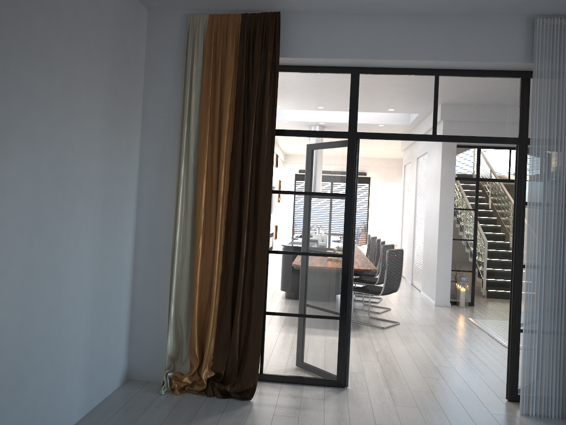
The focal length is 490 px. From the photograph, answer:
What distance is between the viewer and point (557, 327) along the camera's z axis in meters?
3.72

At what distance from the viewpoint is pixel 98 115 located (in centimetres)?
333

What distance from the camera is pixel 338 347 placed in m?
4.11

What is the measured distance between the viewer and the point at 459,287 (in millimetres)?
8128

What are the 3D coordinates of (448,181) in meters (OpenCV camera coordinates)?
(2.75, -0.31, 8.14)

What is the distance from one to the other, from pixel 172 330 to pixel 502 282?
24.7ft

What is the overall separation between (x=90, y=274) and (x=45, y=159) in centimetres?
94

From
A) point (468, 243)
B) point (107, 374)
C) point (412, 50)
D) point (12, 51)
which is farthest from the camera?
point (468, 243)

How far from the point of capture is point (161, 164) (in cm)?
407

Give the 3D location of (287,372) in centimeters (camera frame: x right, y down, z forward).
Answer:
(4, 147, 415)

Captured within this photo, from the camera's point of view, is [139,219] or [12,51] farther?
[139,219]

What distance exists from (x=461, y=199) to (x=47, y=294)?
7045 millimetres

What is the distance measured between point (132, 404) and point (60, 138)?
77.9 inches

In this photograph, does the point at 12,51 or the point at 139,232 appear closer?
the point at 12,51

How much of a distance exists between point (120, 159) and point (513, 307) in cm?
334

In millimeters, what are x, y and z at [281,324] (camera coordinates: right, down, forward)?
(-16, 1057, 4169)

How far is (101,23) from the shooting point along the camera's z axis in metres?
3.32

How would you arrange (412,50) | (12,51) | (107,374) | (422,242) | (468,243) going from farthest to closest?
(422,242) → (468,243) → (412,50) → (107,374) → (12,51)

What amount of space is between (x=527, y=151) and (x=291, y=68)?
6.80ft

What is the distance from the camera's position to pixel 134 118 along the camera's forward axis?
3.95 metres

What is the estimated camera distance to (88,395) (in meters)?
3.39

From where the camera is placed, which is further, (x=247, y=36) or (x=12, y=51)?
(x=247, y=36)

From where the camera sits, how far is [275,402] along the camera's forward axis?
12.2ft
